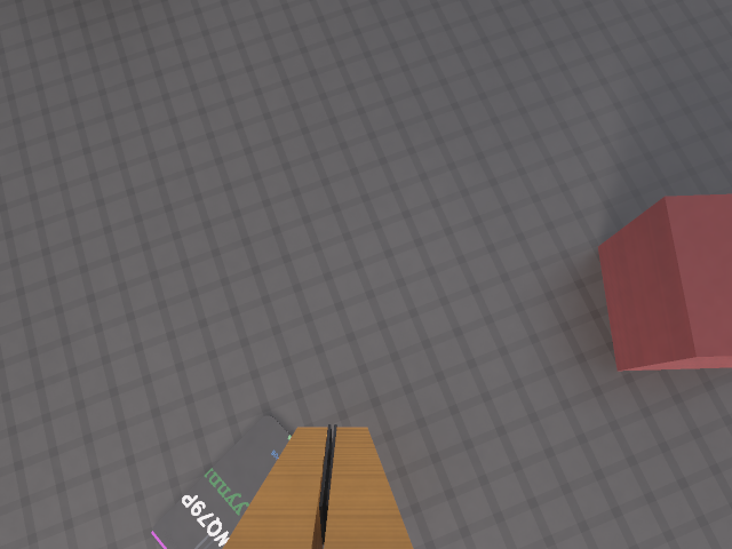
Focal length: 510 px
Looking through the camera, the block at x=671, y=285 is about 144 mm away.
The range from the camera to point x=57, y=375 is 182 mm.
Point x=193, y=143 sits 206 mm from the camera.
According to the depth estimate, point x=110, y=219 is 198 mm from the camera.
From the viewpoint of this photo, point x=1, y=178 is 204 mm away.
